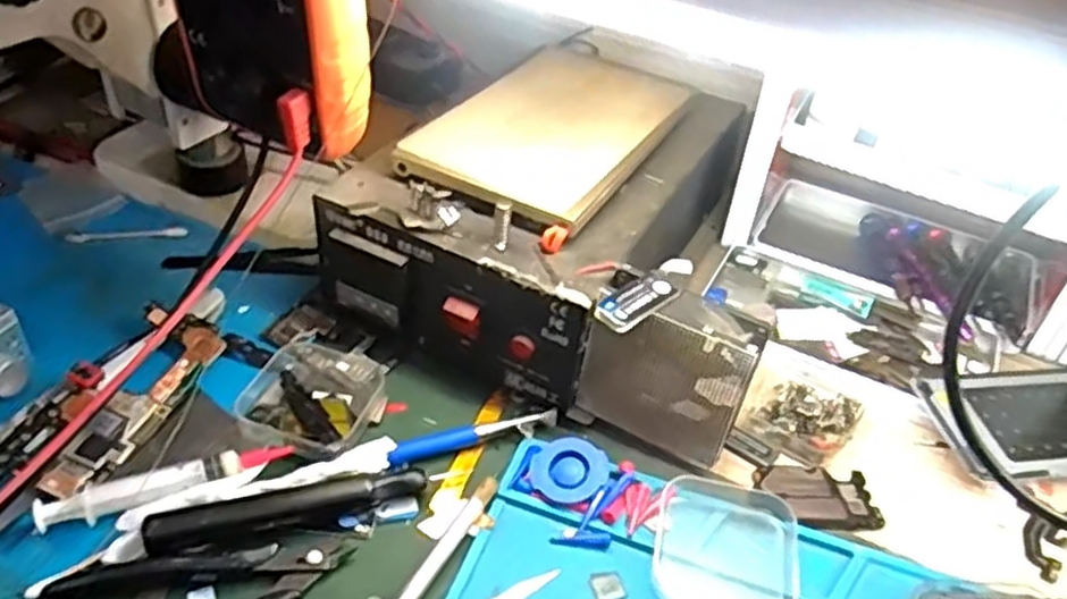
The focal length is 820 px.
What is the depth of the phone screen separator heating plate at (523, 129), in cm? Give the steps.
Endpoints: (393, 170), (691, 93)
Physical size ≈ 18.3 cm
Size in pixels = √((691 - 393)² + (170 - 93)²) = 308 px
Distance from the camera = focal length · physical size / size in pixels = 820 · 18.3 / 308 = 48.7 cm
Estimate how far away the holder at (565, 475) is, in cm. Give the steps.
Endpoints: (528, 469), (612, 469)
Physical size ≈ 4.1 cm
Size in pixels = 612 - 528 = 84 px
Distance from the camera = focal length · physical size / size in pixels = 820 · 4.1 / 84 = 40.0 cm
